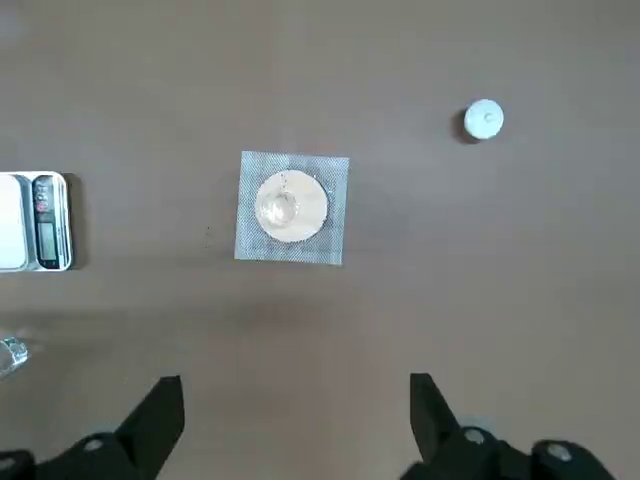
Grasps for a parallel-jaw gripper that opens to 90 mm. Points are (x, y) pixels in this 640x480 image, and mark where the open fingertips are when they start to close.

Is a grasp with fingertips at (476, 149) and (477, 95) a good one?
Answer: Yes

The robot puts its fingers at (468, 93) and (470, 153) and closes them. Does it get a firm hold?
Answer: Yes

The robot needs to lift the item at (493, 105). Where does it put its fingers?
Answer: [[465, 100], [489, 144]]

